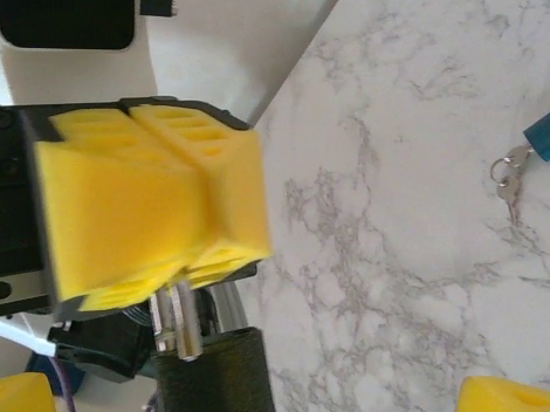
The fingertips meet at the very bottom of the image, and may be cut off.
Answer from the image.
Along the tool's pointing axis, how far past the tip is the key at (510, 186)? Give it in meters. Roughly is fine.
Still 0.18 m.

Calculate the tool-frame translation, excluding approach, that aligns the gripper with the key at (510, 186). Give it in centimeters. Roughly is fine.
The gripper should go 15 cm right and 2 cm down.

